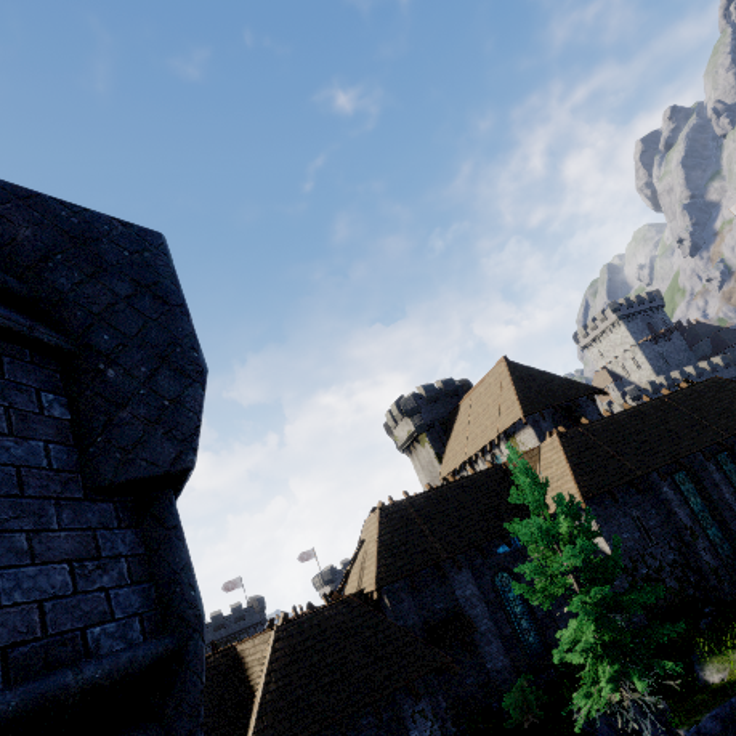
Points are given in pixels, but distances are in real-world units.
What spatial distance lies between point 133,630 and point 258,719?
54.1 ft

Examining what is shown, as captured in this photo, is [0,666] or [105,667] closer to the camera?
[0,666]

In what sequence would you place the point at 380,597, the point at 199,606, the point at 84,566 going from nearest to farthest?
the point at 84,566
the point at 199,606
the point at 380,597

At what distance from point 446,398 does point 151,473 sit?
47.9 meters

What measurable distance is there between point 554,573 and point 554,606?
7.75 metres

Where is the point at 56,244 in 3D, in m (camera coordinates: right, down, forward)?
(-1.94, -0.76, 3.28)

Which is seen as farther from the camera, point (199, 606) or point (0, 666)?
point (199, 606)

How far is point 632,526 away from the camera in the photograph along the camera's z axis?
21576 millimetres

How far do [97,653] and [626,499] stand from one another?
24.0 m

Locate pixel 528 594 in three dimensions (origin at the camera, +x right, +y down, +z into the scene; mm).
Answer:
(5308, 7500, 16482)

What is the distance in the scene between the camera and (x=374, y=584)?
20513 millimetres

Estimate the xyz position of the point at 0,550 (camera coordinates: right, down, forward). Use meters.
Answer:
(-1.47, 0.74, 2.05)

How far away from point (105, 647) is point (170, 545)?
0.66 meters

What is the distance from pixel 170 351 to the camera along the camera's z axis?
10.7 ft

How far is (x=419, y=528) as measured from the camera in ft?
75.5

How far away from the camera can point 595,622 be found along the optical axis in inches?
564

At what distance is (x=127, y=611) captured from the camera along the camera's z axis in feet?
8.18

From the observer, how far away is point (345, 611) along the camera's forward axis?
1868cm

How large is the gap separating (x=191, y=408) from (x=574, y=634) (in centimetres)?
1608

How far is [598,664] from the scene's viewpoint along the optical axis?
1487cm

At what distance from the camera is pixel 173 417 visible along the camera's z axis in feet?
9.95

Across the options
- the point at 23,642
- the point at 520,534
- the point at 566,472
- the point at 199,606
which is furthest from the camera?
the point at 566,472

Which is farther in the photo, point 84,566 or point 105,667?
point 84,566
